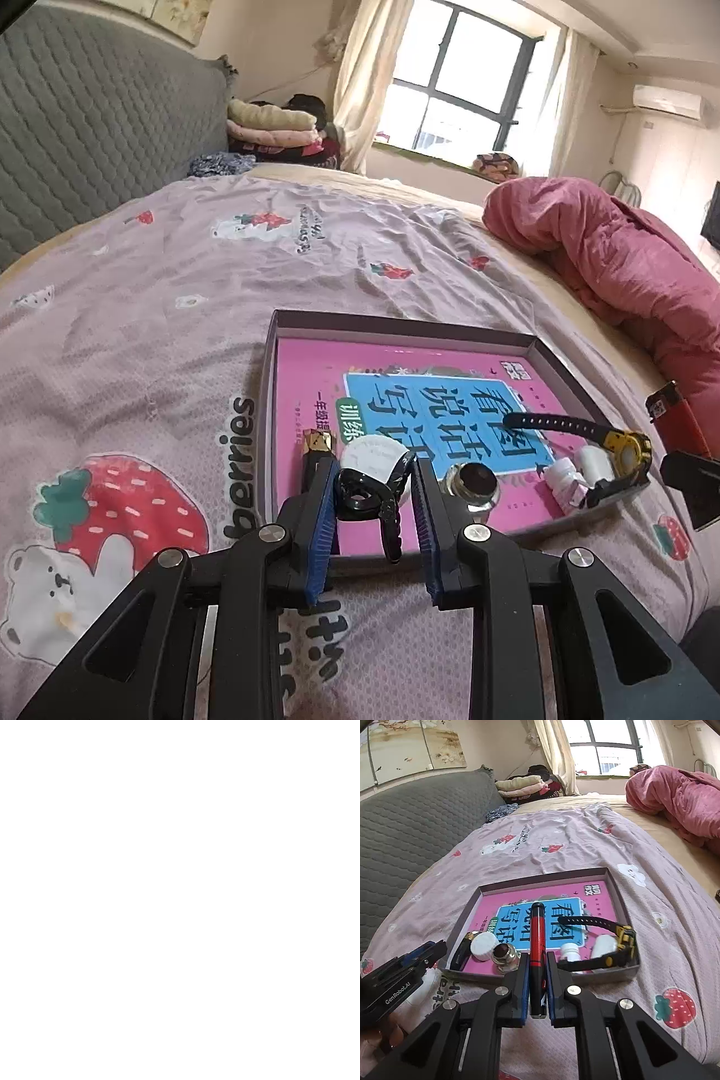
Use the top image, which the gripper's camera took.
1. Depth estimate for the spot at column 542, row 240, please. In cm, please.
Looking through the camera, the spot at column 542, row 240 is about 86.6 centimetres away.
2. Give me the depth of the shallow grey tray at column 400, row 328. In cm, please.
The estimated depth of the shallow grey tray at column 400, row 328 from the camera is 34.2 centimetres.
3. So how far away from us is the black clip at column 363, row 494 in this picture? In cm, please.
The range from the camera to the black clip at column 363, row 494 is 11.3 centimetres.
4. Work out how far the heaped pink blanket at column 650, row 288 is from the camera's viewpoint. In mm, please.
Along the camera's viewing axis, the heaped pink blanket at column 650, row 288 is 491 millimetres out.
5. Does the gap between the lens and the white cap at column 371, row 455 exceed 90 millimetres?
Yep.
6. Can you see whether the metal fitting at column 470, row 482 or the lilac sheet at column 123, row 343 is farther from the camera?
Of the pair the metal fitting at column 470, row 482 and the lilac sheet at column 123, row 343, the one farther out is the lilac sheet.
